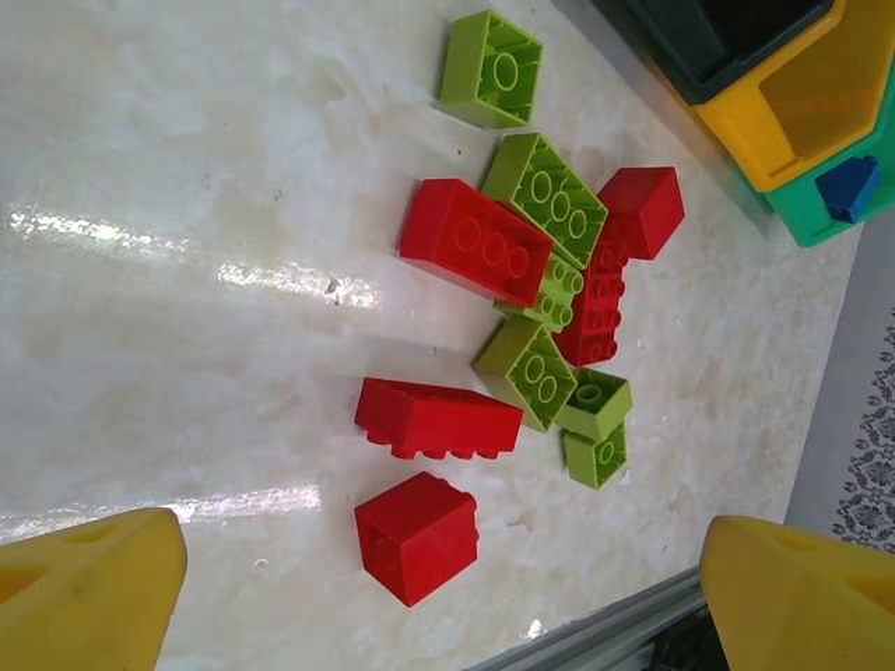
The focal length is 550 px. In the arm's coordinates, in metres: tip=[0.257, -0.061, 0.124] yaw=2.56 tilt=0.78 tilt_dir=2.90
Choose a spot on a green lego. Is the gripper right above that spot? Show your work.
Green lego: pixel (492, 66)
Where the gripper would land: (201, 389)
Error right in the picture ~ 0.104 m
Error up in the picture ~ 0.108 m
Picture right, in the arm's axes = (cos(yaw), sin(yaw)) = (cos(2.56), sin(2.56)) = (-0.836, 0.549)
Picture up, in the arm's axes = (-sin(yaw), cos(yaw)) = (-0.549, -0.836)
Move = error right * picture right + error up * picture up = 0.104 * (-0.836, 0.549) + 0.108 * (-0.549, -0.836) = (-0.146, -0.033) m
Goal = tip + move = (0.257, -0.061) + (-0.146, -0.033) = (0.111, -0.094) m
Distance to move = sqrt((-0.146)**2 + (-0.033)**2) = 0.150 m
Lined up (within 0.02 m)? 0.150 >= 0.02, so no
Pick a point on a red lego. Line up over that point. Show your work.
Red lego: pixel (417, 534)
Where the gripper would land: (201, 389)
Error right in the picture ~ 0.064 m
Error up in the picture ~ -0.064 m
Picture right, in the arm's axes = (cos(yaw), sin(yaw)) = (cos(2.56), sin(2.56)) = (-0.836, 0.549)
Picture up, in the arm's axes = (-sin(yaw), cos(yaw)) = (-0.549, -0.836)
Move = error right * picture right + error up * picture up = 0.064 * (-0.836, 0.549) + (-0.064) * (-0.549, -0.836) = (-0.018, 0.089) m
Goal = tip + move = (0.257, -0.061) + (-0.018, 0.089) = (0.239, 0.028) m
Distance to move = sqrt((-0.018)**2 + 0.089**2) = 0.091 m
Lined up already (within 0.02 m)? 0.091 >= 0.02, so no
